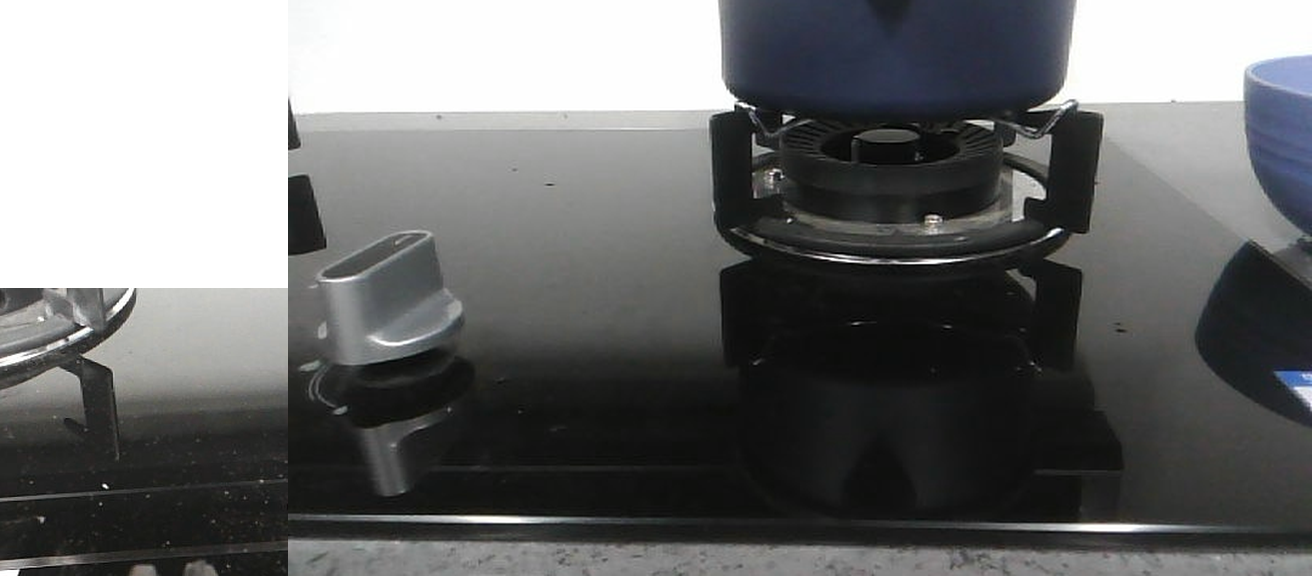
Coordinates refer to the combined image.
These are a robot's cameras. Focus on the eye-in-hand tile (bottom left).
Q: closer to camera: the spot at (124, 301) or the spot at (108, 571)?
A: the spot at (108, 571)
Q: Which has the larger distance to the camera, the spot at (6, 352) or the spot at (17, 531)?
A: the spot at (6, 352)
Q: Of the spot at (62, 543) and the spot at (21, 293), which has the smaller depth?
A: the spot at (62, 543)
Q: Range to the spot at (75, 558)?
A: 16.7 cm
